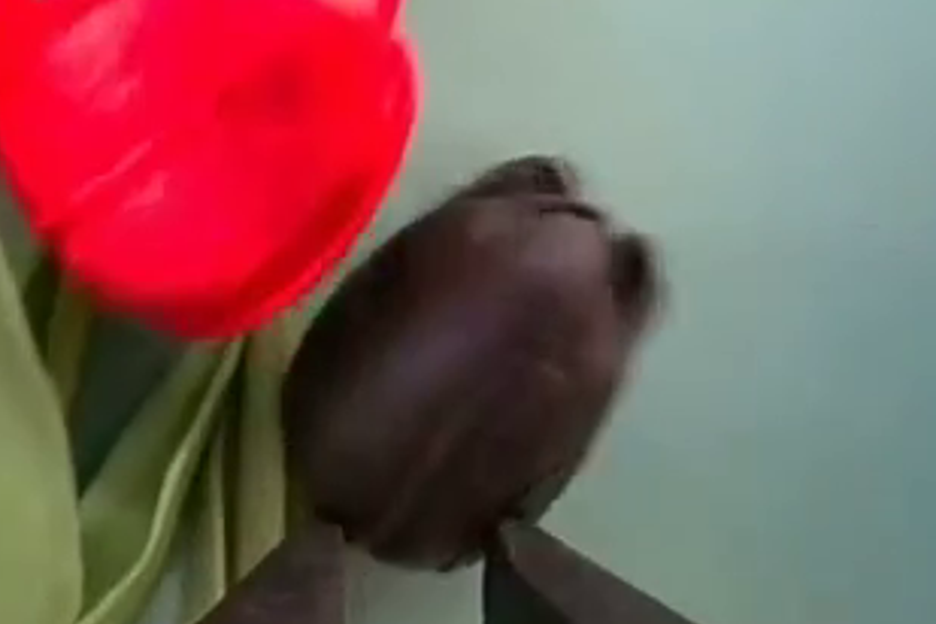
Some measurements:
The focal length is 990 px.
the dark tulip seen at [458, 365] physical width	4.1 centimetres
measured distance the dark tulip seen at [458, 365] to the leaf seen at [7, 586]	5.4 centimetres
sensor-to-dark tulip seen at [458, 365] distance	9.6 centimetres
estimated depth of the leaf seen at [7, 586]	10.6 centimetres
